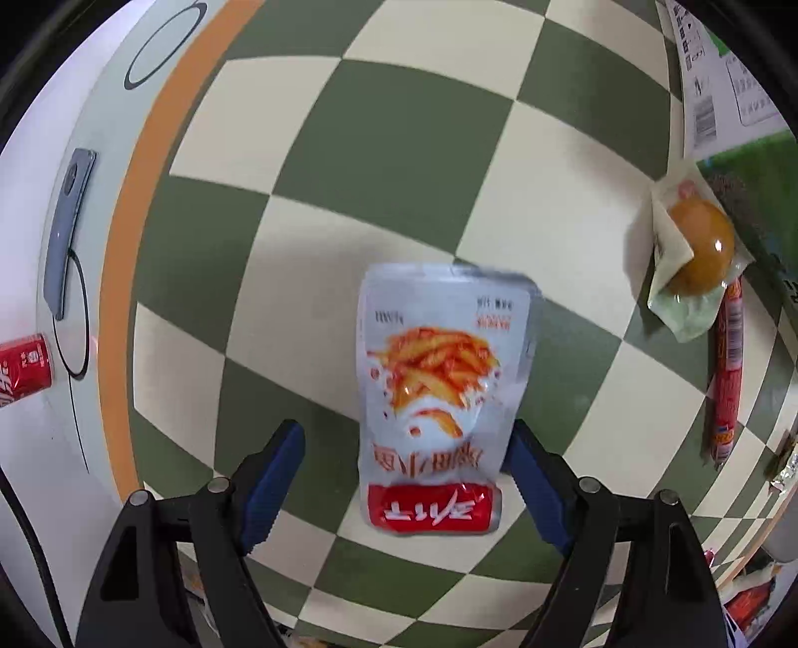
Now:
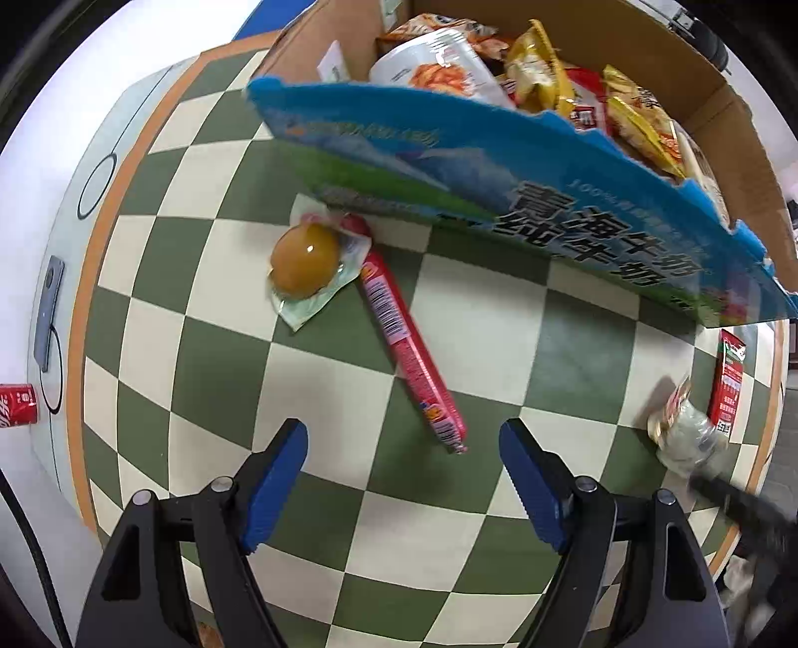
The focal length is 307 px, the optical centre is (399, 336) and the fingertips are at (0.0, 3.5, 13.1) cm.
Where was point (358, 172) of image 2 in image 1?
[777, 192]
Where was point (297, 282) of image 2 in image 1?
[699, 280]
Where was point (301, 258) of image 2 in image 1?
[711, 252]
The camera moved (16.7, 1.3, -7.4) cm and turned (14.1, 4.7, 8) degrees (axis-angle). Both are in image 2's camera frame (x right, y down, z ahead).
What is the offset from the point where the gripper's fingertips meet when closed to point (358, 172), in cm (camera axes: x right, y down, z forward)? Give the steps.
In image 1: (777, 192)
Lens distortion: too large to triangulate
Depth ≈ 12.9 cm
Right of the camera ≈ -1.9 cm
Down from the camera ≈ -7.8 cm
From the fingertips = (right, down, depth) - fingertips = (-1.9, -7.8, 12.9) - (0.0, 3.5, 13.1) = (-1.9, -11.3, -0.2) cm
Between the fingers? no
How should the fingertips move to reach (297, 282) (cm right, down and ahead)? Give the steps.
In image 1: (699, 280)
Lens distortion: too large to triangulate
Depth ≈ 16.3 cm
Right of the camera ≈ -5.7 cm
Down from the camera ≈ -3.0 cm
From the fingertips = (right, down, depth) - fingertips = (-5.7, -3.0, 16.3) - (0.0, 3.5, 13.1) = (-5.7, -6.5, 3.2) cm
Between the fingers? no
